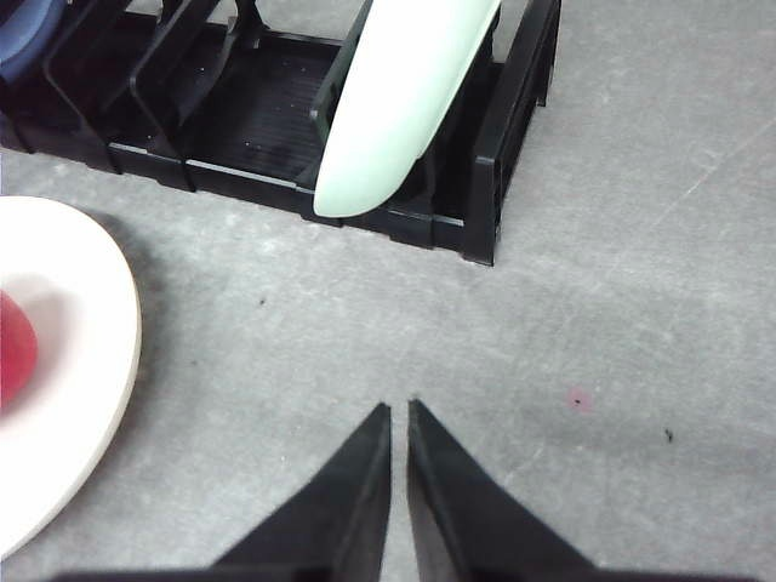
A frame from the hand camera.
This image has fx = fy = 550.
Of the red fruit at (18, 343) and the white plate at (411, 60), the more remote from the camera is the red fruit.
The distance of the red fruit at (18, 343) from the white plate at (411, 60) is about 22.3 cm.
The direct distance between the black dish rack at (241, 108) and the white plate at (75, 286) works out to 13.8 cm.
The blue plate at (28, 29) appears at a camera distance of 33.0 cm.
